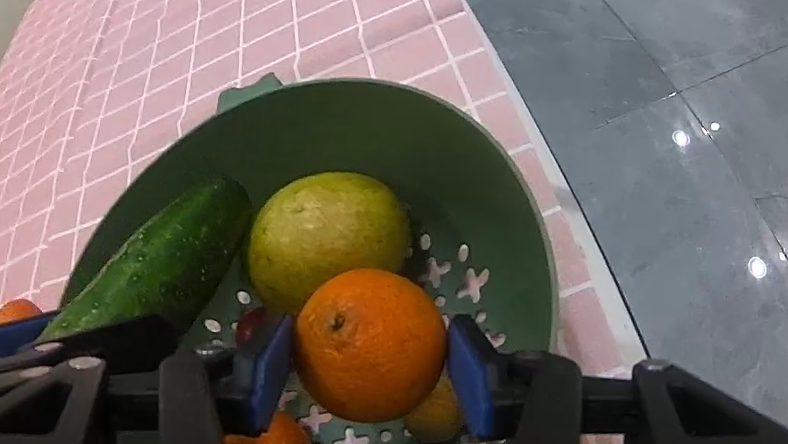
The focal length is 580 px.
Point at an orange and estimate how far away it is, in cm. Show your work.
Location: (369, 333)
Edge pixels: (362, 422), (377, 269)
Size in the image = sqrt((377 - 362)^2 + (422 - 269)^2) = 154 px
Actual size: about 3.7 cm
Depth = focal length * actual size / size in the image = 580 * 3.7 / 154 = 13.9 cm
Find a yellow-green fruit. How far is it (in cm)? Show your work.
Location: (322, 225)
Edge pixels: (247, 268), (399, 203)
Size in the image = sqrt((399 - 247)^2 + (268 - 203)^2) = 165 px
Actual size: about 6.5 cm
Depth = focal length * actual size / size in the image = 580 * 6.5 / 165 = 22.8 cm
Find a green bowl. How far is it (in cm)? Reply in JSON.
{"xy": [480, 254], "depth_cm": 22.7}
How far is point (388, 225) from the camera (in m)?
0.218
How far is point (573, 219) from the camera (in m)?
0.242
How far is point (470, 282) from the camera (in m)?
0.236
